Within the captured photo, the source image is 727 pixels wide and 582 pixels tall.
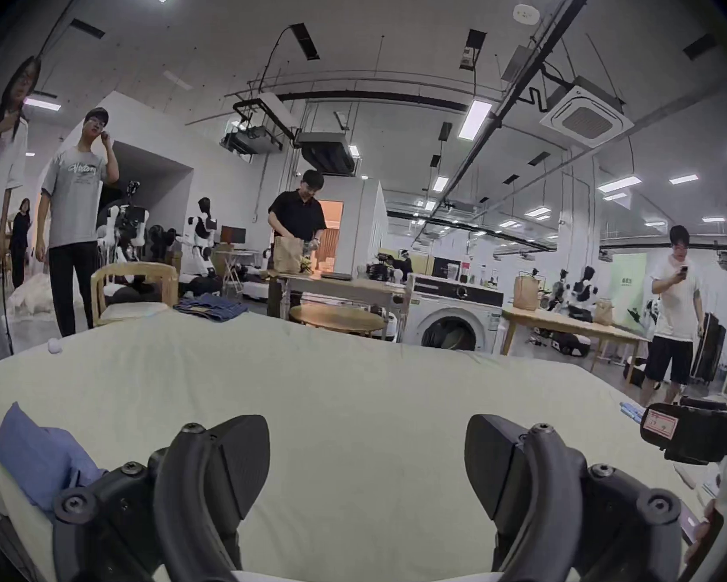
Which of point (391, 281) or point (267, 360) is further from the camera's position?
point (391, 281)

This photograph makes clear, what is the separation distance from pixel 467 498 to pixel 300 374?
1.516 ft

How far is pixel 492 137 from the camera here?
5.559 metres

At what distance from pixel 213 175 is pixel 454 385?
5.699m

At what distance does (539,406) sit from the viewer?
528 millimetres

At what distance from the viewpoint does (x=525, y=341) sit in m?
3.779

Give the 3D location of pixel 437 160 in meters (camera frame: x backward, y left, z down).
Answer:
(-7.582, -2.550, -4.548)

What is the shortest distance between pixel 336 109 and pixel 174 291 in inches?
259.11

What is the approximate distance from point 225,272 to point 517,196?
29.845ft

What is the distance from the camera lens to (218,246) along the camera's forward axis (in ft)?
14.531

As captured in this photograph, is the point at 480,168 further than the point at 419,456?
Yes

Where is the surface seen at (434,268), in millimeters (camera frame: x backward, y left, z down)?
(-7379, -2174, -698)

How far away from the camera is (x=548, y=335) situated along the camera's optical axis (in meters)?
3.971

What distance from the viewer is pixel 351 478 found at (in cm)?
28.2

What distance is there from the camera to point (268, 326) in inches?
35.98

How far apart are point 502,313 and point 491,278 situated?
20.972ft

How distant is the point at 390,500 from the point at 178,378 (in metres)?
0.484

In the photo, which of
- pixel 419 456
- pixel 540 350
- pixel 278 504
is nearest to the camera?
pixel 278 504

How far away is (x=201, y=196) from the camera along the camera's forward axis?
4.071 metres

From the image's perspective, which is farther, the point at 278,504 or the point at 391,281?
the point at 391,281

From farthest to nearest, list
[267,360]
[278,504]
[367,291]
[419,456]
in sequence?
[367,291] → [267,360] → [419,456] → [278,504]

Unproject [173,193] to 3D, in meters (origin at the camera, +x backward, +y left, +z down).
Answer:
(-3.731, 3.759, -2.011)

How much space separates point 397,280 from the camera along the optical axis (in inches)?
111.75
